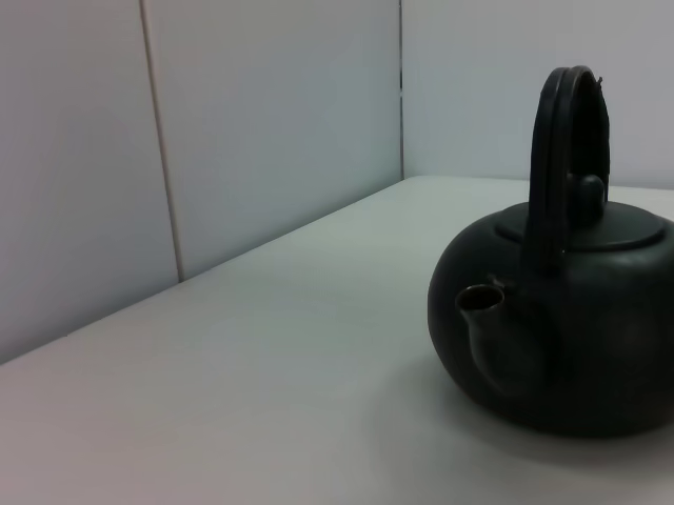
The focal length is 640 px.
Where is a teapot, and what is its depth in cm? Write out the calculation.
Position in the image: (558, 317)
Edge pixels: (550, 74), (550, 431)
Size in the image = 431 - 74 = 357 px
Real size ≈ 15.1 cm
Depth = focal length · real size / size in the image = 640 · 15.1 / 357 = 27.1 cm
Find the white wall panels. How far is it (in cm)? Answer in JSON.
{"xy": [212, 138], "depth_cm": 51.5}
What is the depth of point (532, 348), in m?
0.24
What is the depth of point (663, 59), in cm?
63.4
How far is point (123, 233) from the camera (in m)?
0.46
